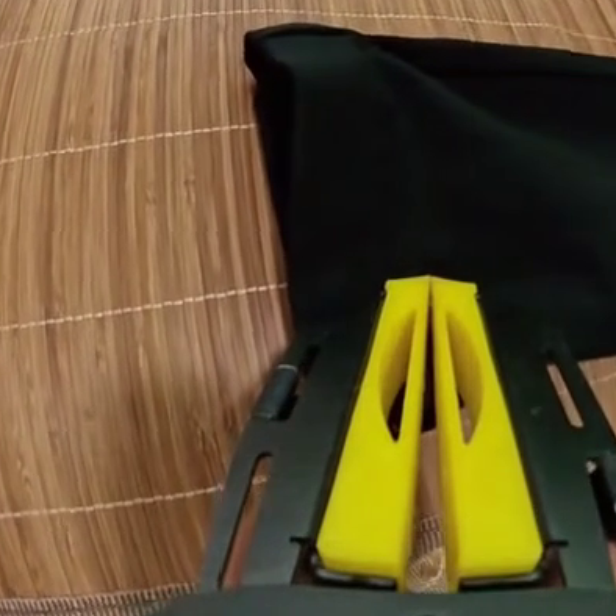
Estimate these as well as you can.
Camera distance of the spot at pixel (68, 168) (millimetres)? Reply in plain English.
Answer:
I'd say 215 mm.
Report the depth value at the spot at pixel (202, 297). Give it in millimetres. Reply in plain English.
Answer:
Estimated at 209 mm.
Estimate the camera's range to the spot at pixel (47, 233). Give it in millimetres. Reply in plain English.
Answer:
The spot at pixel (47, 233) sits about 208 mm away.
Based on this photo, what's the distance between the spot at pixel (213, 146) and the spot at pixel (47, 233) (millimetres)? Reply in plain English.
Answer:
Close to 96 mm.
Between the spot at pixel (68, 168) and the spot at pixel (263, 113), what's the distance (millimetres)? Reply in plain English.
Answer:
109 mm or so.
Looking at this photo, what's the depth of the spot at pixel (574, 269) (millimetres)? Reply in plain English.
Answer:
Its depth is about 223 mm.
